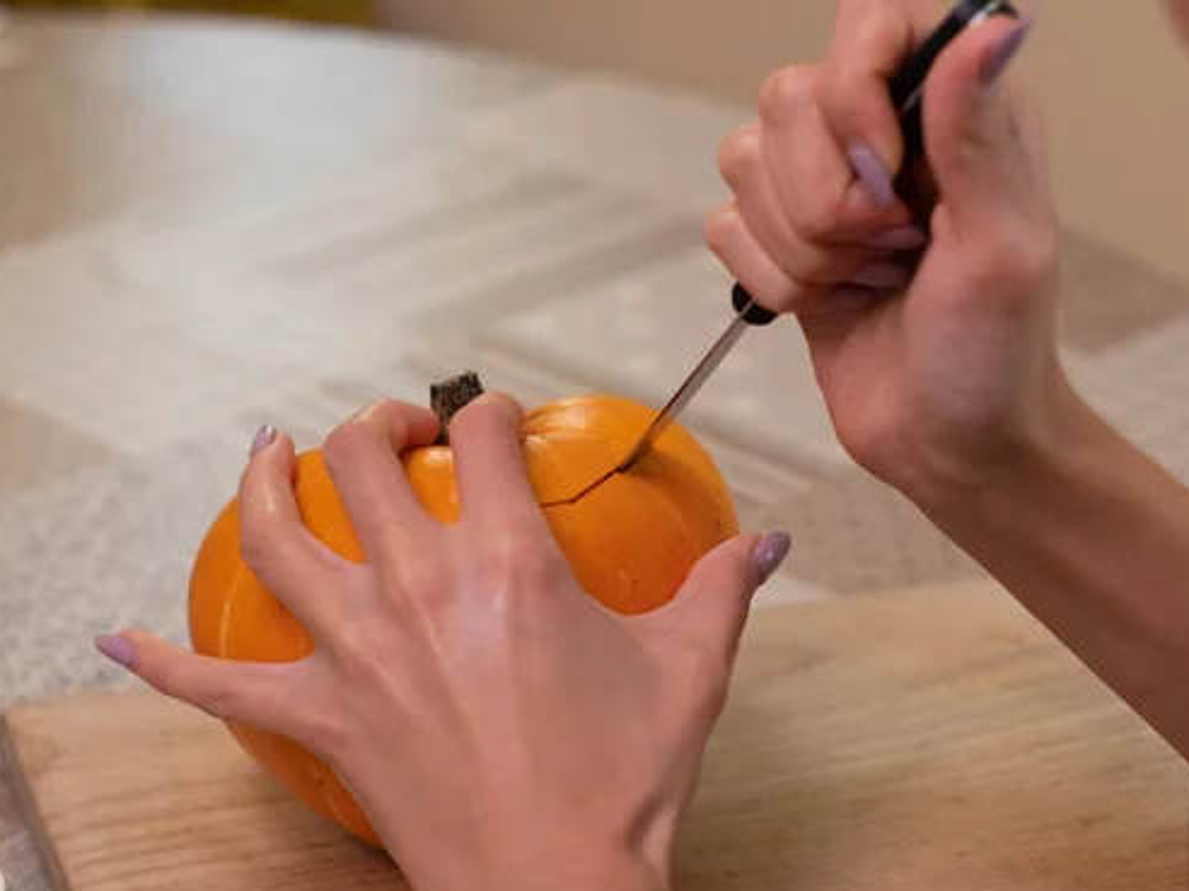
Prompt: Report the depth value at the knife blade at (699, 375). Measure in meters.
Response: 0.800 meters

